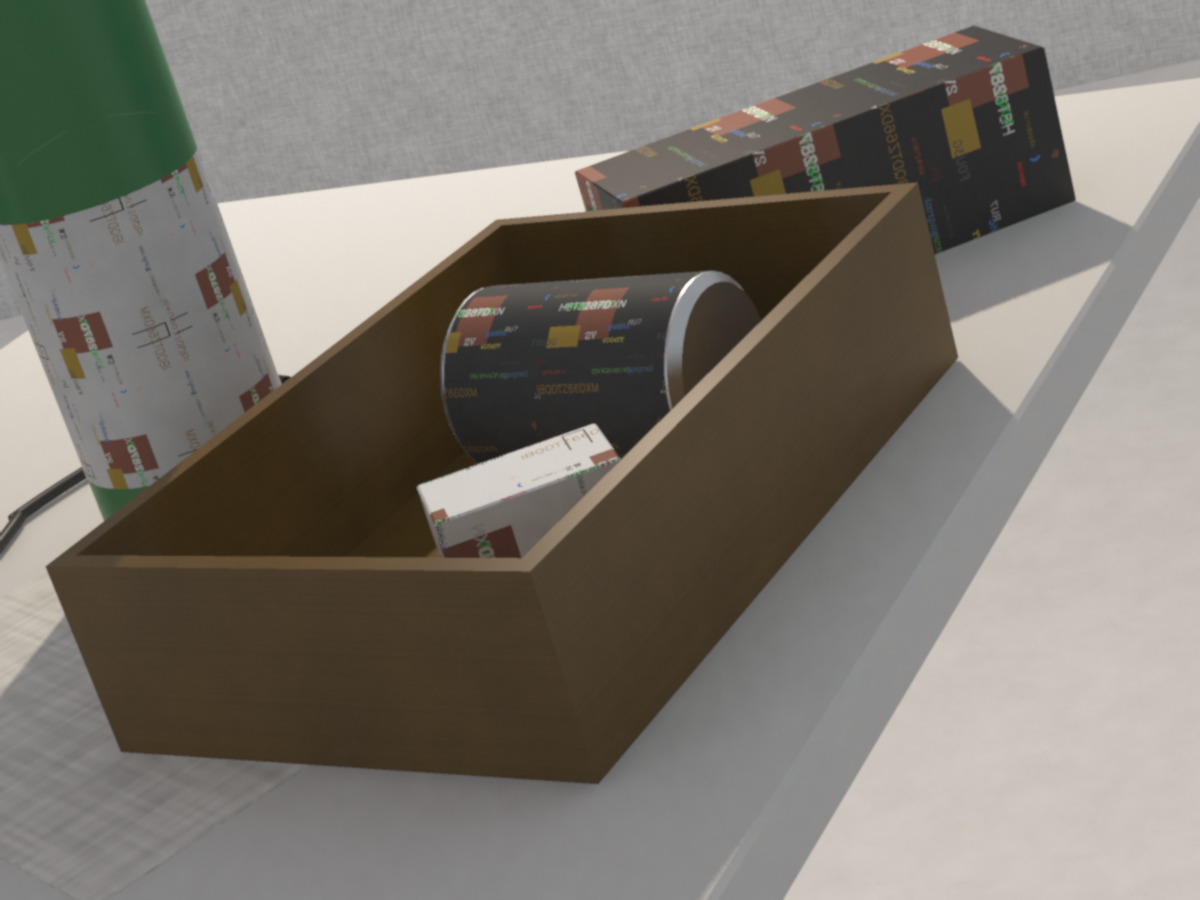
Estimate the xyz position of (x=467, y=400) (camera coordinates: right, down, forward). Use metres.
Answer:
(-0.051, -0.019, 0.933)

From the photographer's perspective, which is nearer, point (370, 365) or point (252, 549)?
point (252, 549)

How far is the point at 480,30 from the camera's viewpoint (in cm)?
446.4

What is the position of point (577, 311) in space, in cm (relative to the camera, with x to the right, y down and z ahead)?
(-0.8, -5.2, 91.3)

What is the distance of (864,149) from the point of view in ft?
3.457

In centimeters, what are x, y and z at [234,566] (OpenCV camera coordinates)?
(-11.7, 3.7, 77.6)

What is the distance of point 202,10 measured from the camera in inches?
178.36

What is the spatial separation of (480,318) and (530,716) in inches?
9.35

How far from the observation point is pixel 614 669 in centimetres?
74.9

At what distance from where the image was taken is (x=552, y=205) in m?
1.309

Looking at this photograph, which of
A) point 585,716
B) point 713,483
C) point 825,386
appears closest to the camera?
point 585,716

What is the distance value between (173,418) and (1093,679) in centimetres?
170.6

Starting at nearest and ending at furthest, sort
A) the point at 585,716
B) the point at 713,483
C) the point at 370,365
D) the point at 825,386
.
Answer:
1. the point at 585,716
2. the point at 713,483
3. the point at 825,386
4. the point at 370,365

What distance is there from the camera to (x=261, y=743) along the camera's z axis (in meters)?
0.810

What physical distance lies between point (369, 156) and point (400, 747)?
3901mm

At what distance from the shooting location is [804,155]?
104.6 centimetres

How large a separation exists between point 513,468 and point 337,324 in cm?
41.1

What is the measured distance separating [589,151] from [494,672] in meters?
3.844

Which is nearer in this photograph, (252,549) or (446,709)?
(446,709)

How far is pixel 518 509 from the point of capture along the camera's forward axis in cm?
81.3

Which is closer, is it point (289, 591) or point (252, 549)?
point (289, 591)

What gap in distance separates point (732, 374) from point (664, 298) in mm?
89

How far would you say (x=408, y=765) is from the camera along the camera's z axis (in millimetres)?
779
